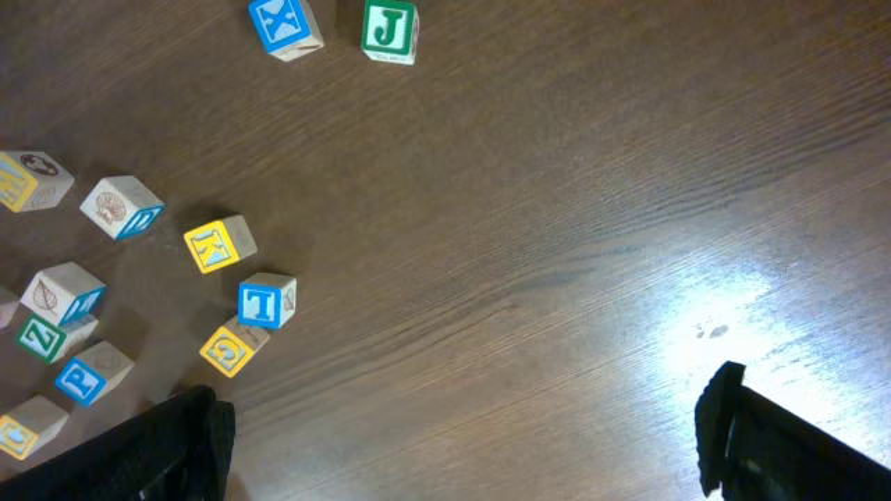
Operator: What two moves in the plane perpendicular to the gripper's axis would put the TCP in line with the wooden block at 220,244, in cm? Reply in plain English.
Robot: The alignment correction needed for the wooden block at 220,244 in the gripper's frame is 15.2 cm to the left and 5.3 cm down.
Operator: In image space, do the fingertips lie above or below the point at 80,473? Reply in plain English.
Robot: The fingertips appear above the point at 80,473 in the shot.
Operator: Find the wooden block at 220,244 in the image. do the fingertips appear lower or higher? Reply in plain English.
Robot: In the image, the fingertips appear lower than the wooden block at 220,244.
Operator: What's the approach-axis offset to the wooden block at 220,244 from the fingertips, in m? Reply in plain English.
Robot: Projected onto the approach axis, the distance from the fingertips to the wooden block at 220,244 comes to 0.207 m.
